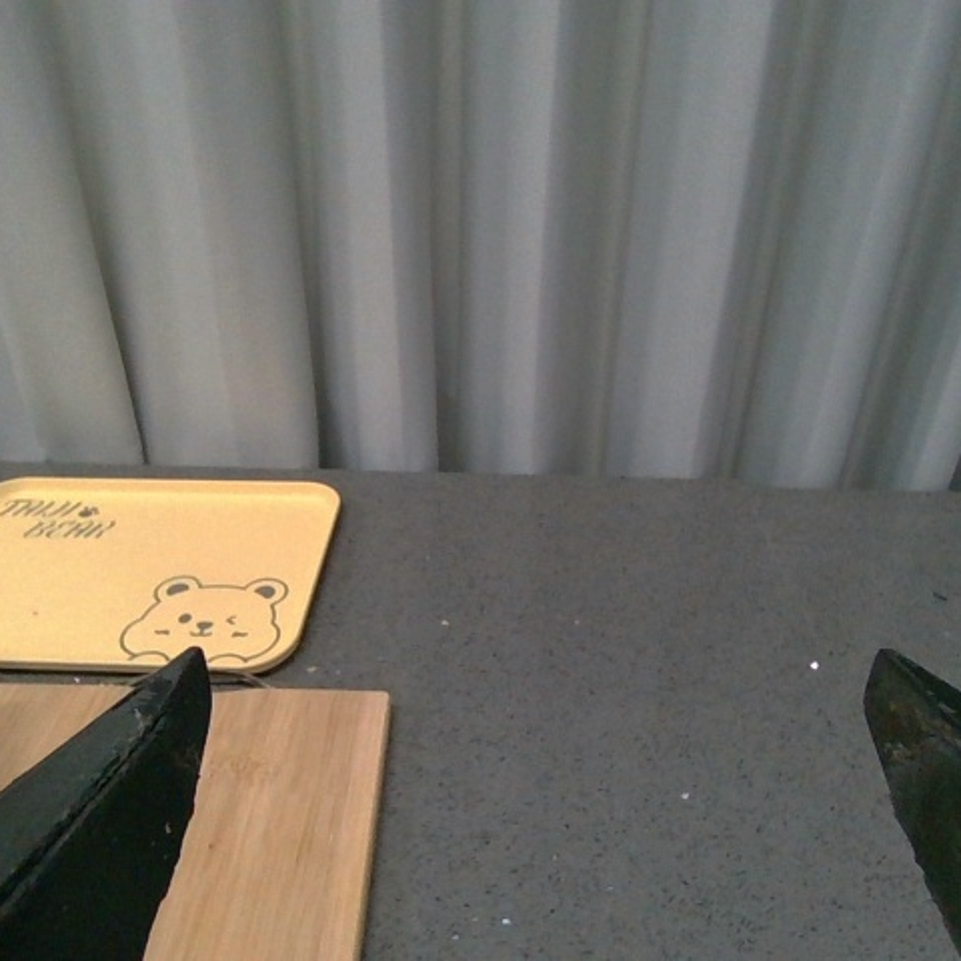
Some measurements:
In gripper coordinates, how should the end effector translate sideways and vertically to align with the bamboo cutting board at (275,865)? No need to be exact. 9 centimetres to the left / 26 centimetres down
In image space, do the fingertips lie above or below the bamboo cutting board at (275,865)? above
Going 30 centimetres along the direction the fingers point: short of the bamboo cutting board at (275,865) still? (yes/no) no
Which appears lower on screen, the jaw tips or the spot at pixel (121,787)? the spot at pixel (121,787)
